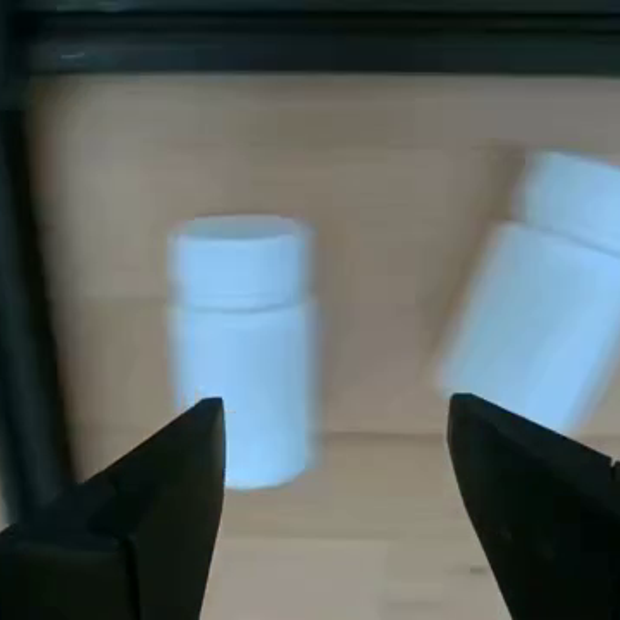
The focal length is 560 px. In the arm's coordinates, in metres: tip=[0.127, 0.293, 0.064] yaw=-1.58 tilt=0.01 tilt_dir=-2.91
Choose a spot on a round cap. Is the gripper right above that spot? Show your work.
Round cap: at (240, 255)
Going straight down, the gripper lands at: (316, 309)
Offset right in the picture ≈ -0.021 m
Offset up in the picture ≈ 0.020 m
Picture right, in the arm's axes = (cos(yaw), sin(yaw)) = (cos(-1.58), sin(-1.58)) = (-0.009, -1.000)
Picture up, in the arm's axes = (-sin(yaw), cos(yaw)) = (1.000, -0.009)
Move = offset right × picture right + offset up × picture up = -0.021 × (-0.009, -1.000) + 0.020 × (1.000, -0.009) = (0.020, 0.021) m
Target = tip + move = (0.127, 0.293) + (0.020, 0.021) = (0.147, 0.314) m
Distance to move = √(0.020² + 0.021²) = 0.029 m
Lined up (within 0.02 m)? 0.029 ≥ 0.02, so no
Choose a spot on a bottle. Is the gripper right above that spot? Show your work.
Bottle: at (562, 286)
Going straight down, the gripper lands at: (316, 309)
Offset right in the picture ≈ 0.059 m
Offset up in the picture ≈ 0.015 m
Picture right, in the arm's axes = (cos(yaw), sin(yaw)) = (cos(-1.58), sin(-1.58)) = (-0.009, -1.000)
Picture up, in the arm's axes = (-sin(yaw), cos(yaw)) = (1.000, -0.009)
Move = offset right × picture right + offset up × picture up = 0.059 × (-0.009, -1.000) + 0.015 × (1.000, -0.009) = (0.014, -0.059) m
Target = tip + move = (0.127, 0.293) + (0.014, -0.059) = (0.141, 0.234) m
Distance to move = √(0.014² + (-0.059)²) = 0.061 m
Lined up (within 0.02 m)? 0.061 ≥ 0.02, so no
